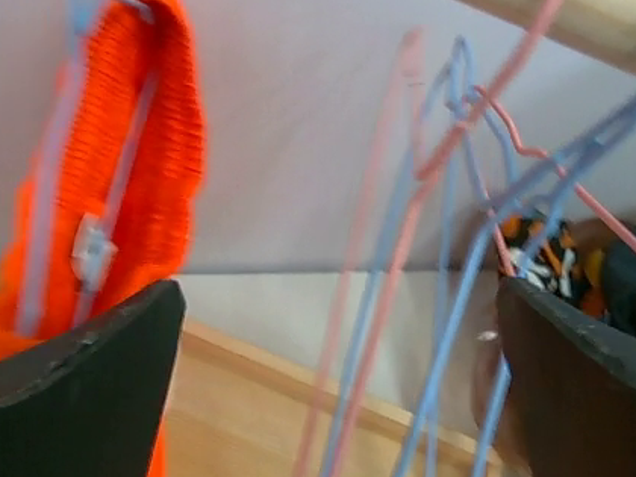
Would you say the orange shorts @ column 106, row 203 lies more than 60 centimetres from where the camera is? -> No
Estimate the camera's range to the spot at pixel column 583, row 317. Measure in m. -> The distance between the lens and the spot at pixel column 583, row 317 is 0.114 metres.
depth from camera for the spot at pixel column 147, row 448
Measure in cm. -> The range from the camera to the spot at pixel column 147, row 448 is 12.7 centimetres.
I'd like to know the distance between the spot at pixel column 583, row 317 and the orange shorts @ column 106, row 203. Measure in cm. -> In the real scene, the spot at pixel column 583, row 317 and the orange shorts @ column 106, row 203 are separated by 27.5 centimetres, point to point.
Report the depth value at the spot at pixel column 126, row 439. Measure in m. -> The z-distance from the camera to the spot at pixel column 126, row 439 is 0.115 metres.
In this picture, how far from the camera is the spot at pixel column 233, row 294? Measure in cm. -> The camera sees the spot at pixel column 233, row 294 at a depth of 72.2 centimetres.
